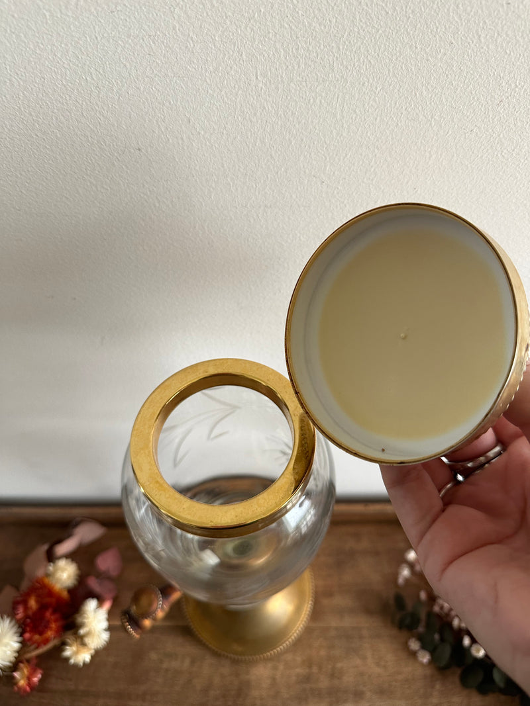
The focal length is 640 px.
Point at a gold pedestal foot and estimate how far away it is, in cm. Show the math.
Position in the image: (255, 622)
Edge pixels: (197, 634), (311, 608)
Apparent size = √((311 − 197)² + (634 − 608)²) = 117 px
Physical size ≈ 7.2 cm
Distance from the camera = focal length × physical size ÷ apparent size = 640 × 7.2 ÷ 117 = 39.4 cm
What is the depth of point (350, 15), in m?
0.235
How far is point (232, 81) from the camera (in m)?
0.250
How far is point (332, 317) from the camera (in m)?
0.280
